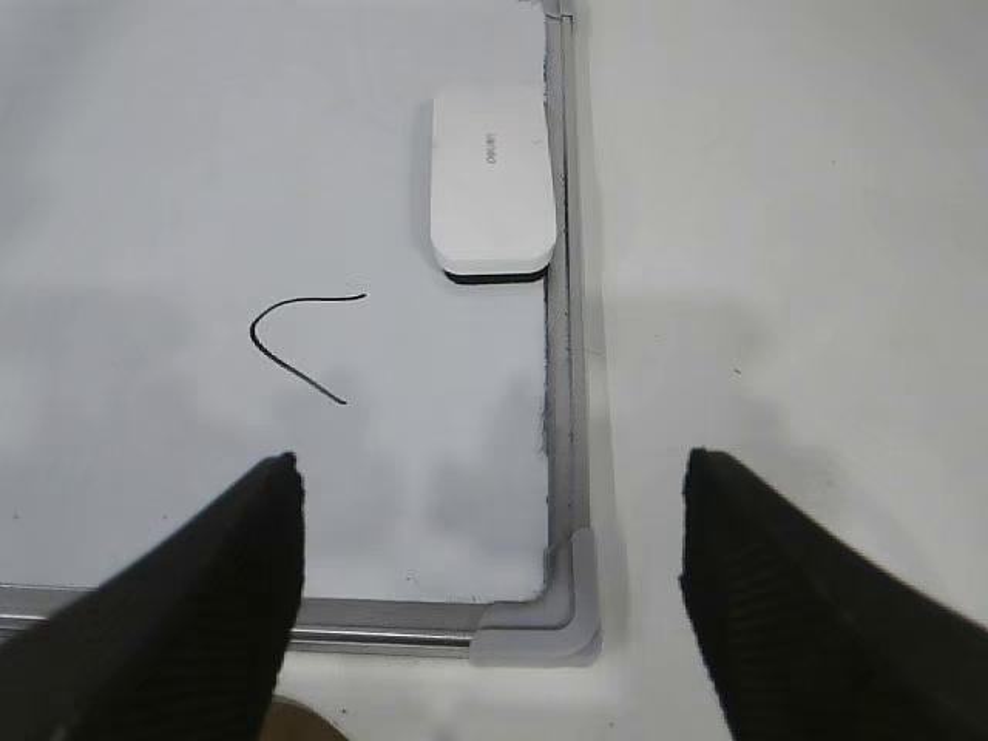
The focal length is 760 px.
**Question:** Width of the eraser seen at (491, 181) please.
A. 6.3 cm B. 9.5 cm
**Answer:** A. 6.3 cm

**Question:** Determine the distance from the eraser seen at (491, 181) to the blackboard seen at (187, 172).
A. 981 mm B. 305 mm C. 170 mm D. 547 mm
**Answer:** C. 170 mm

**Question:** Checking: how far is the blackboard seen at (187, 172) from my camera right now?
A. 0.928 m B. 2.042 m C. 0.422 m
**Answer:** C. 0.422 m

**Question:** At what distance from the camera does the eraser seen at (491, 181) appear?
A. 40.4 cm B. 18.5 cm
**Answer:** A. 40.4 cm

